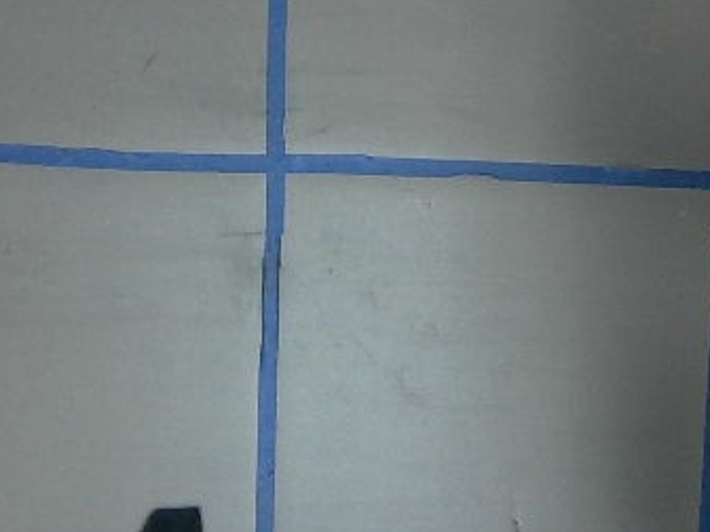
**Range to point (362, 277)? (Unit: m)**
0.533 meters

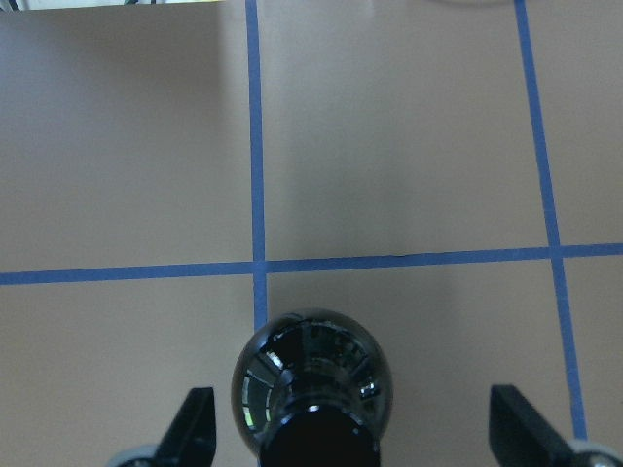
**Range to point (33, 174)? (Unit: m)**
0.370 meters

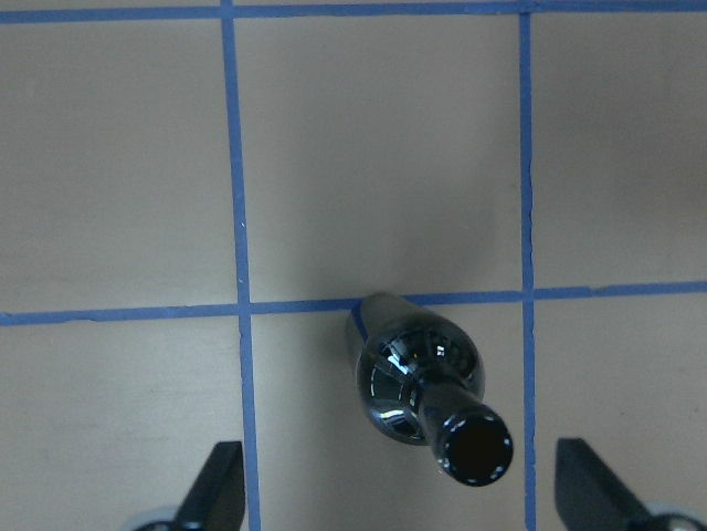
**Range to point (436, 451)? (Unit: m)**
0.196 meters

